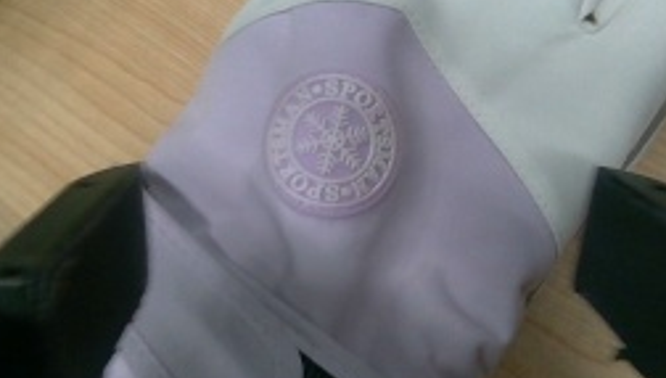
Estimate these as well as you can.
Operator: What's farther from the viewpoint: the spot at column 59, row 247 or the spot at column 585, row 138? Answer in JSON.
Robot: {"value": "spot at column 585, row 138"}
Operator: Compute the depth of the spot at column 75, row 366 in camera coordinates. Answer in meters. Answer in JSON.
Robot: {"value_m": 0.069}
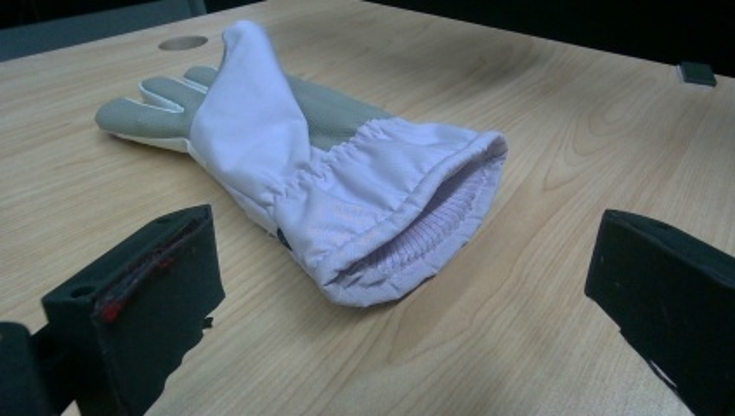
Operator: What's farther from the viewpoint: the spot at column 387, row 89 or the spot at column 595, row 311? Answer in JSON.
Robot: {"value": "spot at column 387, row 89"}
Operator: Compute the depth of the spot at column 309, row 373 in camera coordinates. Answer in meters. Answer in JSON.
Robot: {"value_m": 0.128}
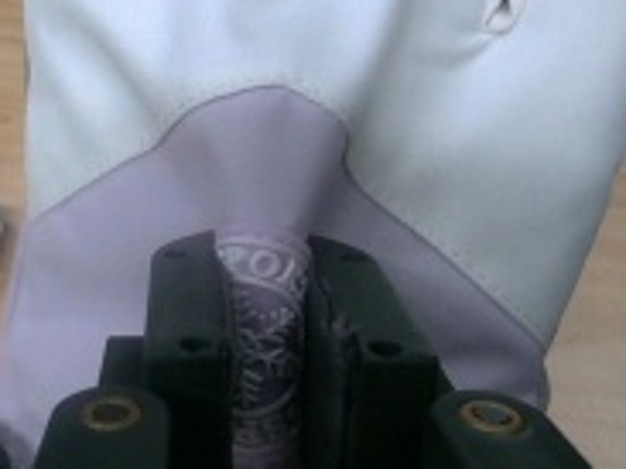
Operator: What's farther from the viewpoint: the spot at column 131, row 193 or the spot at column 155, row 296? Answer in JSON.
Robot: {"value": "spot at column 131, row 193"}
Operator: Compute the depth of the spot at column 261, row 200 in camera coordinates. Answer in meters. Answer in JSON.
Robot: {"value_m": 0.107}
